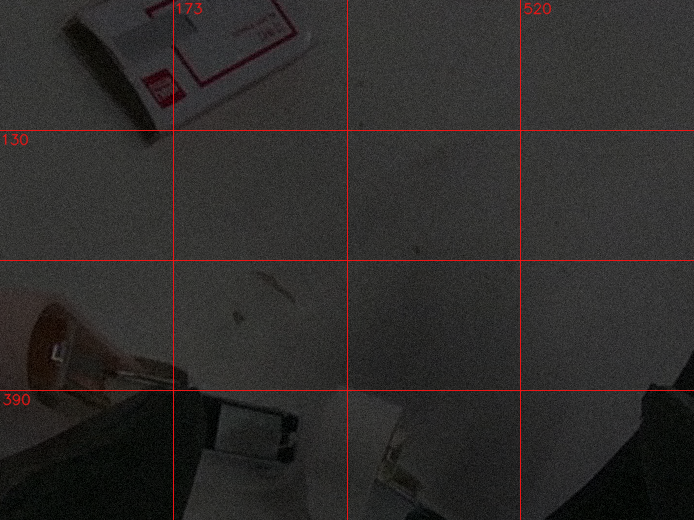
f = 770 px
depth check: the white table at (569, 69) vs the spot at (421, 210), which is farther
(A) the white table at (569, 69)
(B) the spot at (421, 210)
(A)
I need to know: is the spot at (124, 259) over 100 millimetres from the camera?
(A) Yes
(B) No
(A)
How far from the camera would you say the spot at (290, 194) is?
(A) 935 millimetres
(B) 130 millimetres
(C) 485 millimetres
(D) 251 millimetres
(D)
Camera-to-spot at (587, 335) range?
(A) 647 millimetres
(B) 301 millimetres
(B)
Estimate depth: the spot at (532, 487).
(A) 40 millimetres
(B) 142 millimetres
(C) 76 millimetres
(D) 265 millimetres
(D)
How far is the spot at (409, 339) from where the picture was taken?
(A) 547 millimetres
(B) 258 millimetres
(B)
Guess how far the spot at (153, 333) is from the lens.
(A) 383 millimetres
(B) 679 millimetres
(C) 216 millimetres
(C)
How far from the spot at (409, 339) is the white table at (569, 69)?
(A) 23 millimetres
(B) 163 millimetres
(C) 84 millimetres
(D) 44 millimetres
(B)
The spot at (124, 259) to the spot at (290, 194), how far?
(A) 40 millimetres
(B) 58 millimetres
(B)
